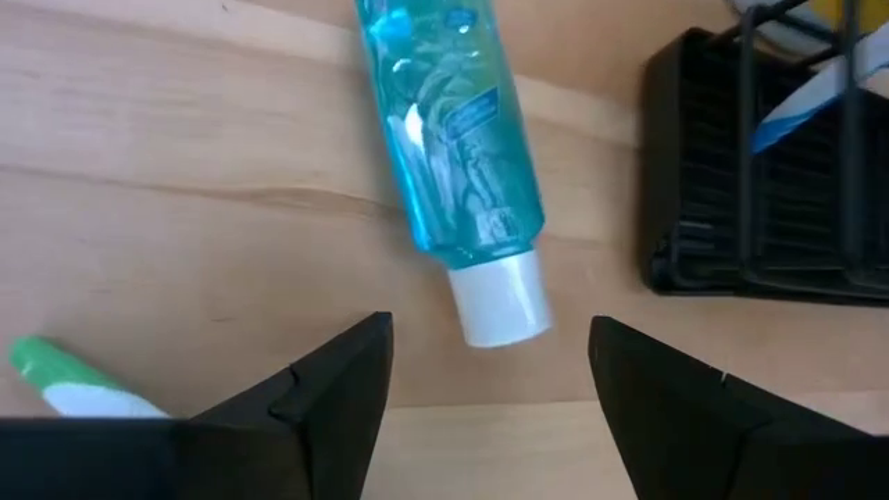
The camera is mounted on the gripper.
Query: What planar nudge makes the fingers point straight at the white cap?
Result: Right 1 mm, then up 13 mm.
